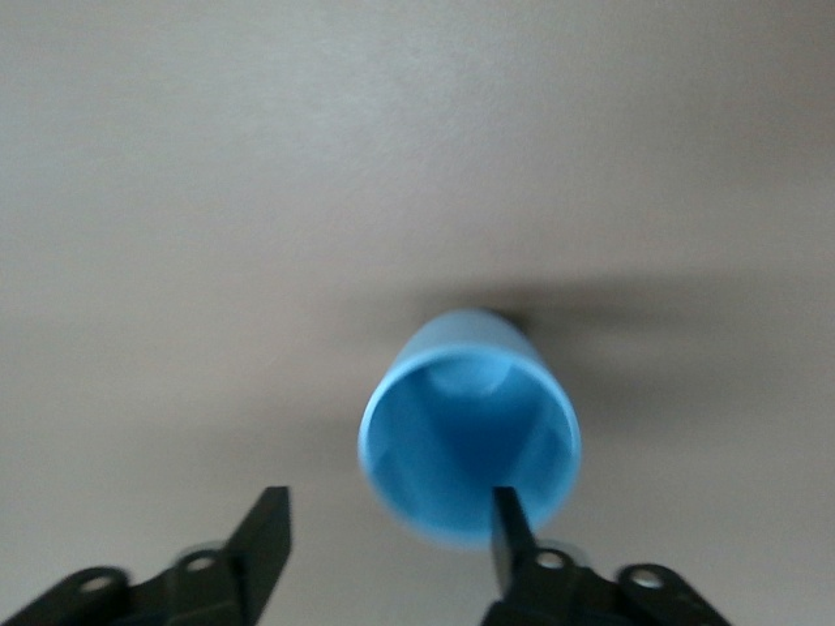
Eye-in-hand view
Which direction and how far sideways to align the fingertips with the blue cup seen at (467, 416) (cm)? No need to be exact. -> 3 cm to the right
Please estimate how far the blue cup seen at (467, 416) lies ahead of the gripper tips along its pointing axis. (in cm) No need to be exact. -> 10 cm
